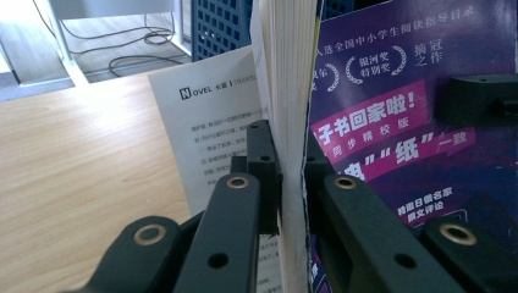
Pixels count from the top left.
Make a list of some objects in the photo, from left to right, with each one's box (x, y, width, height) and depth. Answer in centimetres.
black cable: [61, 15, 112, 40]; 210.9 cm
blue plastic basket: [192, 0, 162, 61]; 37.6 cm

